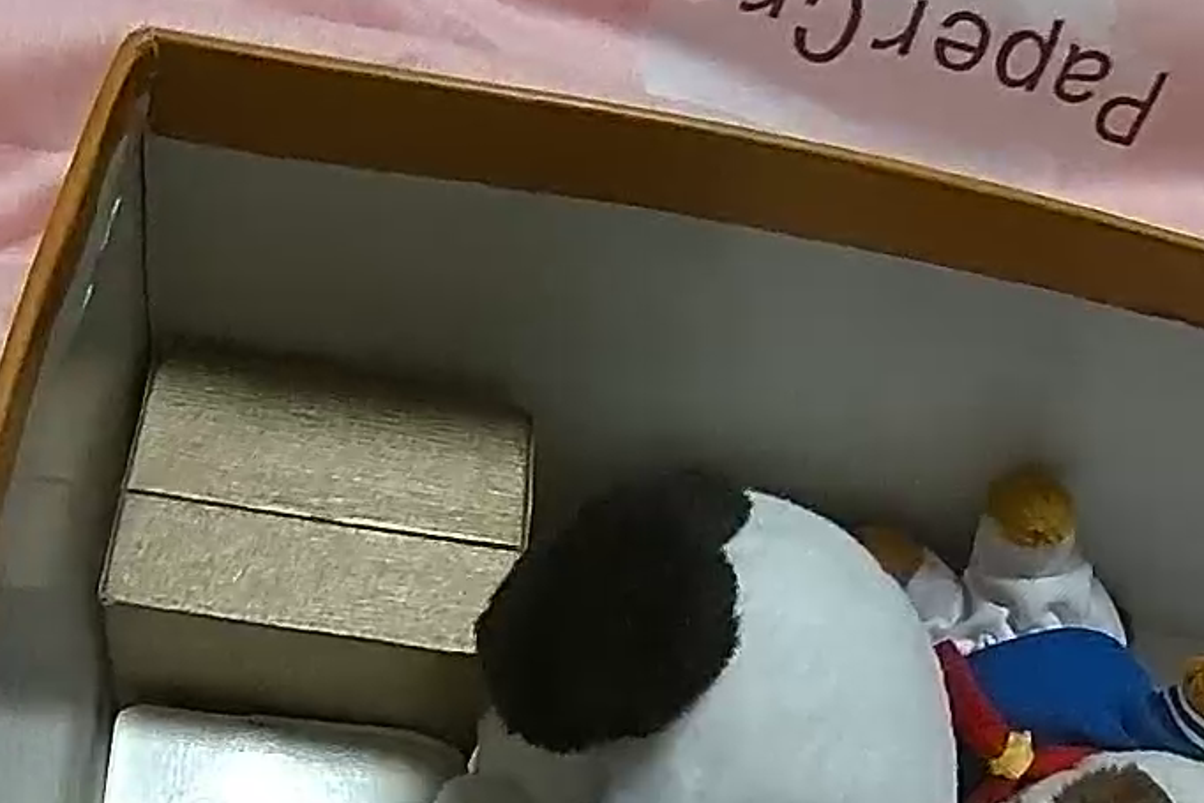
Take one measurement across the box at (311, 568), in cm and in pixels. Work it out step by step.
Real span ≈ 5.0 cm
Opposite edges: (284, 713), (348, 373)
Span in pixels = √((348 − 284)² + (713 − 373)²) = 346 px
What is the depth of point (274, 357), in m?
0.180
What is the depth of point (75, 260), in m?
0.126
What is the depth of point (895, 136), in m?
0.338
